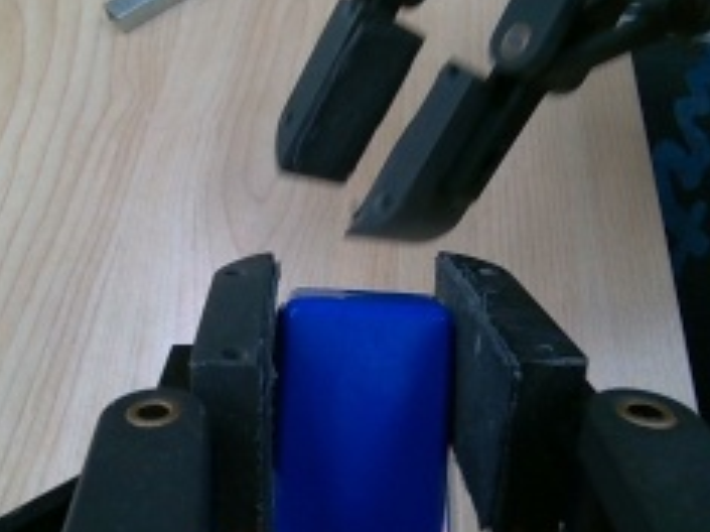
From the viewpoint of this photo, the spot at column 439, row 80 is 13 centimeters away.
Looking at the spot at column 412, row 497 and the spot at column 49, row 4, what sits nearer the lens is the spot at column 412, row 497.
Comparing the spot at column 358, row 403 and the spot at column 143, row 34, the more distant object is the spot at column 143, row 34.
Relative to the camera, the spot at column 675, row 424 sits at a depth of 7 centimeters.
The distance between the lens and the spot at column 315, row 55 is 15 centimeters.
